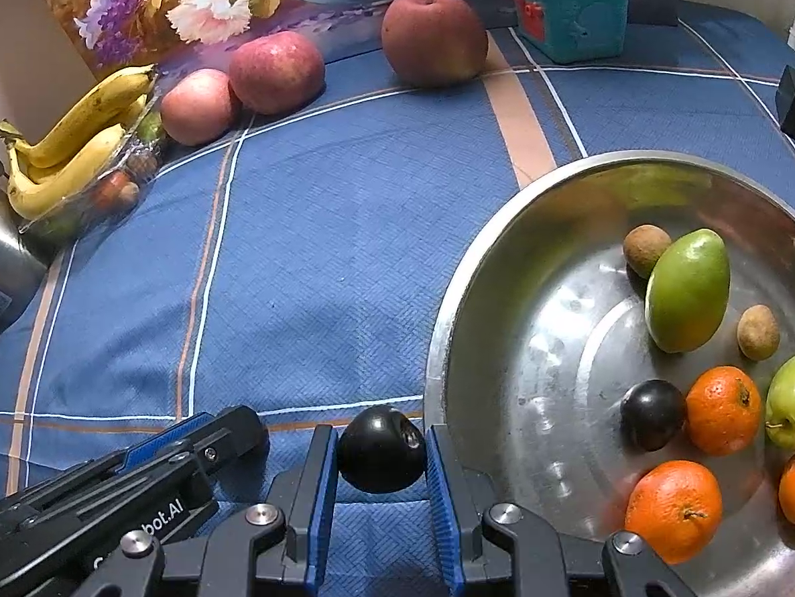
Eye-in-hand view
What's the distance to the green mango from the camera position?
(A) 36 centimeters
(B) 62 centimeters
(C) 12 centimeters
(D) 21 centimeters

(C)

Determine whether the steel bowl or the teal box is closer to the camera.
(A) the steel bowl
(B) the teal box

(A)

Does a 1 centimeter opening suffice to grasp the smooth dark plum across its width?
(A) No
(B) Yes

(A)

